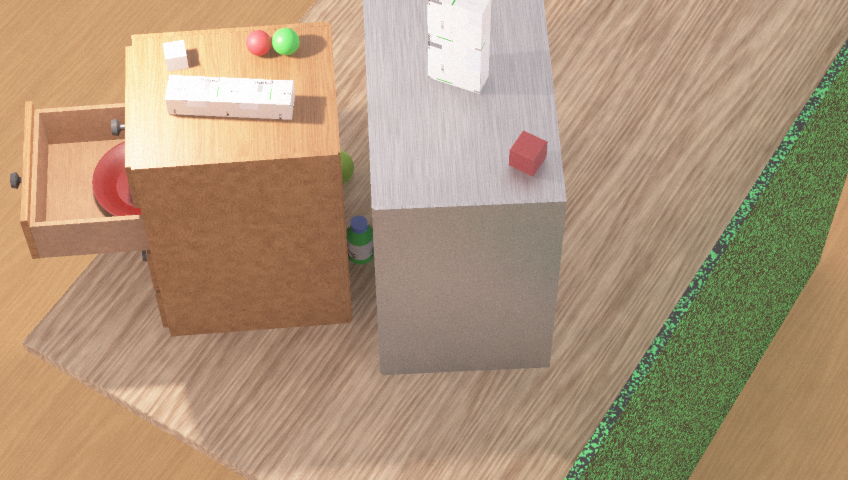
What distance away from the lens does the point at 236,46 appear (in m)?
2.912

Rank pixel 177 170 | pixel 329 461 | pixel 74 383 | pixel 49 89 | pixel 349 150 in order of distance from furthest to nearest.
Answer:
pixel 49 89 → pixel 74 383 → pixel 349 150 → pixel 329 461 → pixel 177 170

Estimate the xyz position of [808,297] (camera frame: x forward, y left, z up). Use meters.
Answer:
(4.317, -0.900, -0.135)

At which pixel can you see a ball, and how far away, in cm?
(285,41), 286.8 cm

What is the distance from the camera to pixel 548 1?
11.843 feet

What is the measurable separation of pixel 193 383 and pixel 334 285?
29.8 centimetres

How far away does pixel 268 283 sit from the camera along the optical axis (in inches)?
121.23

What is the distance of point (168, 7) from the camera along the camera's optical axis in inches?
189.67

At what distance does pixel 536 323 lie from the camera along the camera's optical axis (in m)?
3.032

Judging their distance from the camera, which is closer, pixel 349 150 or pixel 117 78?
pixel 349 150

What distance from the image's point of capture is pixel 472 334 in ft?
10.011

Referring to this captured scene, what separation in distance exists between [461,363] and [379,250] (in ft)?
1.261

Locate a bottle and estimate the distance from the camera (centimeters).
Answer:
[360,240], 321.4 centimeters

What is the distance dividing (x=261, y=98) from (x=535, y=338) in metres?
0.635

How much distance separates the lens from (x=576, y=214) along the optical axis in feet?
10.929

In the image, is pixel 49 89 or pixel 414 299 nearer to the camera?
pixel 414 299

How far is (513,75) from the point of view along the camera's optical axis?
9.425ft

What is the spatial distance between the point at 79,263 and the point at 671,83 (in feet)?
5.255

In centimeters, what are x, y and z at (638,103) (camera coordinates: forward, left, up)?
(347.0, -40.4, 25.7)
